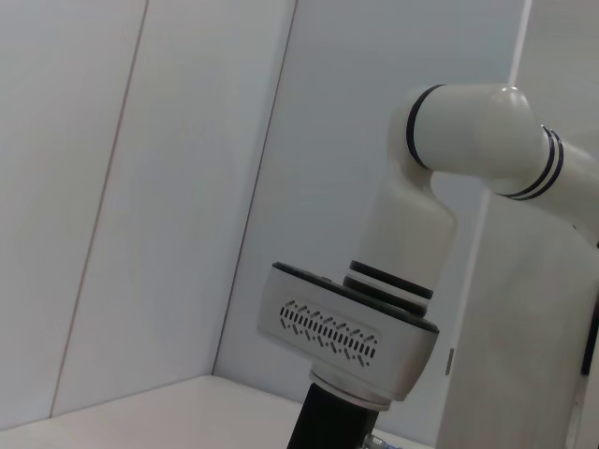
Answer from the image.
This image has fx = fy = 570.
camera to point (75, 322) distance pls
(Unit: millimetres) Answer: 661 mm
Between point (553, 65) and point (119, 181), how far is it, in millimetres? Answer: 1606 mm
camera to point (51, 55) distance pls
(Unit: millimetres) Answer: 552 mm
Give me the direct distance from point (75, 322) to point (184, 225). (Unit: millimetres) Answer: 230 mm
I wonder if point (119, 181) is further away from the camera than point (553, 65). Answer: No
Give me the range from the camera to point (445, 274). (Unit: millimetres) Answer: 912 mm
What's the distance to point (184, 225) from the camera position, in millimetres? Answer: 841 mm
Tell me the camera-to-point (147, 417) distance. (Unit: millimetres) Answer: 735 mm
